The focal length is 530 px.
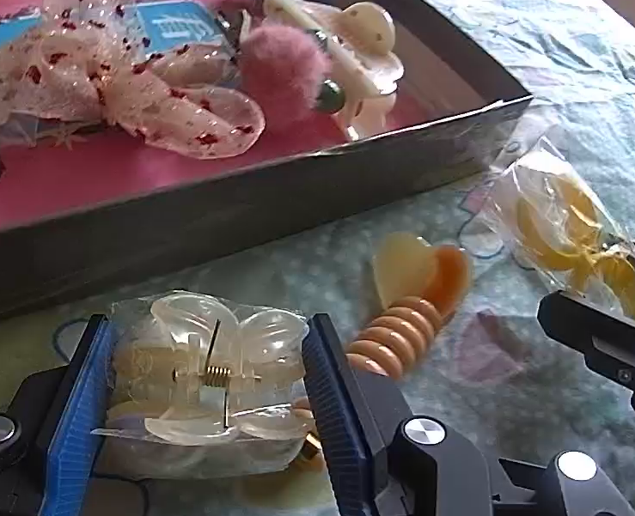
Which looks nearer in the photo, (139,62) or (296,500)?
(296,500)

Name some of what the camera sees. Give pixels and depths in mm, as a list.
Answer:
- pink floor (43, 185): 150 mm

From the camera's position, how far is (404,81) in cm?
24.6

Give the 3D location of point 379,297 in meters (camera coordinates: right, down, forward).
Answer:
(0.019, 0.012, 0.165)

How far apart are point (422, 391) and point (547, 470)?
81 millimetres

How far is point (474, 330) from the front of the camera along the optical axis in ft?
0.58

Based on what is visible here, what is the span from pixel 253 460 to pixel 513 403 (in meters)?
0.10

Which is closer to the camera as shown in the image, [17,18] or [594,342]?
[594,342]

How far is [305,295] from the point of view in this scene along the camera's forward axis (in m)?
0.16

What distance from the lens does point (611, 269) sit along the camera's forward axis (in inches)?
6.25

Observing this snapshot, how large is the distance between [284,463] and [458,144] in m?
0.12

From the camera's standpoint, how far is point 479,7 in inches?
13.81

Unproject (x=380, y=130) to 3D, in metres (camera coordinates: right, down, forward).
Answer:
(0.026, -0.050, 0.208)

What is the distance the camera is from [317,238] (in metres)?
0.17

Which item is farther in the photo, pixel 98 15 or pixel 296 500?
pixel 98 15

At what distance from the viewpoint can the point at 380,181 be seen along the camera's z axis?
0.559ft

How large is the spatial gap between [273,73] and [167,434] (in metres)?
0.13

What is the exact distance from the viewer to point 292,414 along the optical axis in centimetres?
10.5
